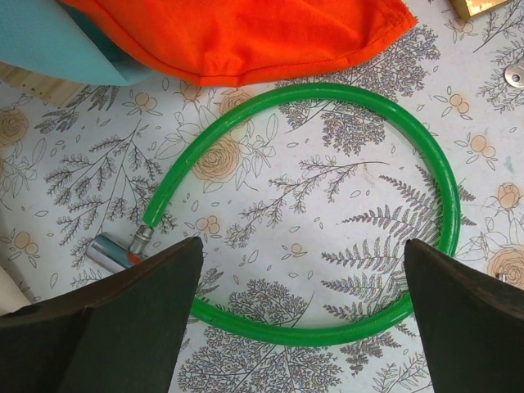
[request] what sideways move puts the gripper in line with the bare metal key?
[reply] Just about 16.0 cm to the right.
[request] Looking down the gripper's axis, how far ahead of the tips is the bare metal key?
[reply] Looks like 16.1 cm.
